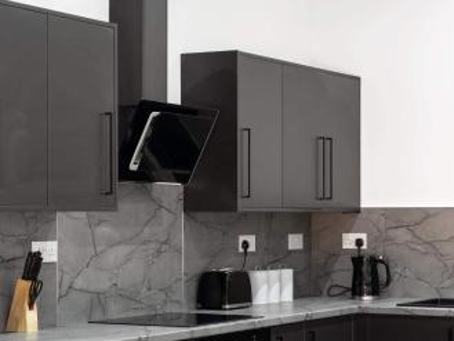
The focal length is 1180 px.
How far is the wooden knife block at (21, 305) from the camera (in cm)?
467.6
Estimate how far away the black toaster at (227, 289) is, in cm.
571.9
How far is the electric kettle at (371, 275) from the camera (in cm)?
637.9
